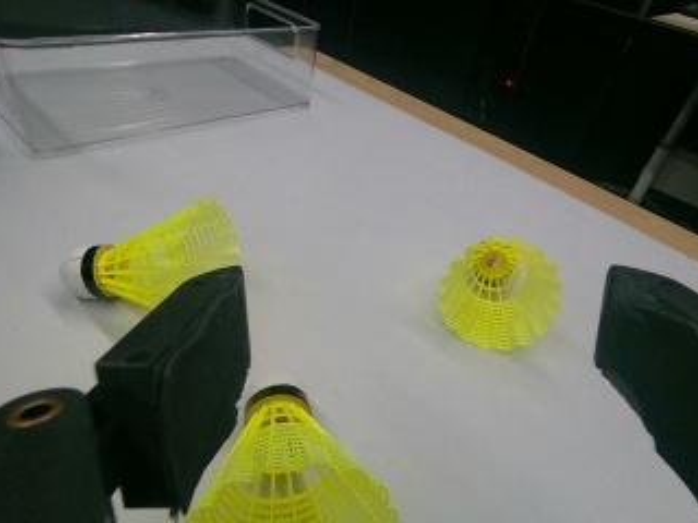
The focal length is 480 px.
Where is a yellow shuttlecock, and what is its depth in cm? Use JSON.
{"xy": [502, 288], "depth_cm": 27.3}
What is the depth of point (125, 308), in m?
0.239
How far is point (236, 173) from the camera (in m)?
0.361
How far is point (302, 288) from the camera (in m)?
0.275
